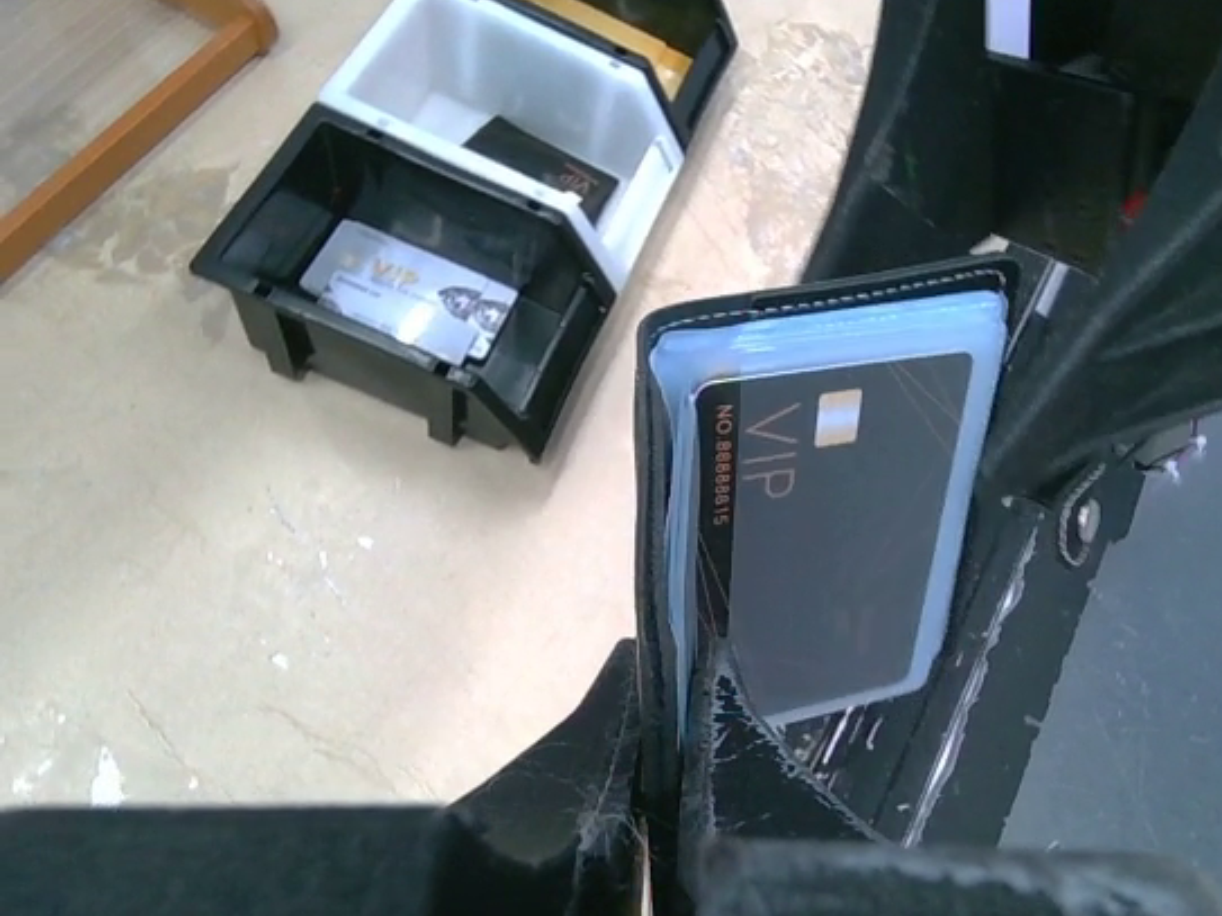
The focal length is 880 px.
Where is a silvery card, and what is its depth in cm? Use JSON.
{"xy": [406, 284], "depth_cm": 50.5}
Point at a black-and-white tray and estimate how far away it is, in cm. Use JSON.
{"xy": [482, 68], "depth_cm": 54.3}
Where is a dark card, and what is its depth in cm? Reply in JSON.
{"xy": [845, 530], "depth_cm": 16.8}
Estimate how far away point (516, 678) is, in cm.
45.4
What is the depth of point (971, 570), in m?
0.550
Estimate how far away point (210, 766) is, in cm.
40.1
